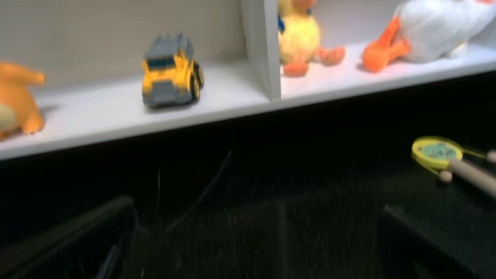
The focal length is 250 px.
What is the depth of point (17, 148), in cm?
27.1
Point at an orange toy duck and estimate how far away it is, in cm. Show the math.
Pixel: (15, 98)
Edges: (22, 67), (22, 131)
Span in the image = 131 − 67 = 64 px
Real span ≈ 7.3 cm
Distance = focal length × real span ÷ span in the image = 250 × 7.3 ÷ 64 = 28.5 cm
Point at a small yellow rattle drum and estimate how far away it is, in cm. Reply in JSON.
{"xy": [445, 155], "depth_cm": 29.5}
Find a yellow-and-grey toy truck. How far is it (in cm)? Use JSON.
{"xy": [172, 69], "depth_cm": 28.0}
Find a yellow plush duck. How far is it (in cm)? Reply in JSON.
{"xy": [301, 39], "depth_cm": 33.2}
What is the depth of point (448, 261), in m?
0.066
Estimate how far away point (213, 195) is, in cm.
30.7
